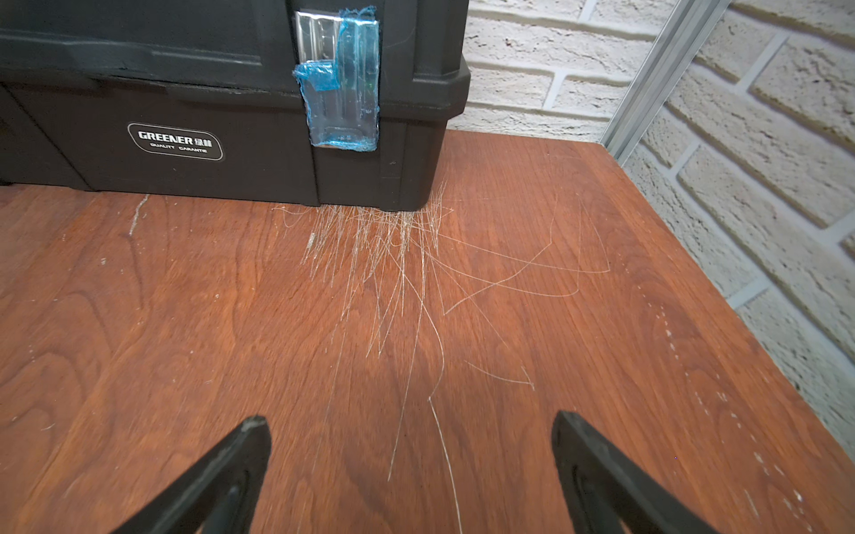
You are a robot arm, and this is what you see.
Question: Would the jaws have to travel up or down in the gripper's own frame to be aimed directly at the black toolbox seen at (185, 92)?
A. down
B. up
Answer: B.

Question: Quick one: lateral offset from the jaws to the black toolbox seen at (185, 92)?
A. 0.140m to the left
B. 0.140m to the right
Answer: A.

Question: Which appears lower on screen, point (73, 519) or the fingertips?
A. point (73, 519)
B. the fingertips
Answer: A.

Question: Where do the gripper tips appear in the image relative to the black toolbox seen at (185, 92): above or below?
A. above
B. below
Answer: B.

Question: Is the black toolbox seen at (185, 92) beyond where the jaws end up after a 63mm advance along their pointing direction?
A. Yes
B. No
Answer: A.

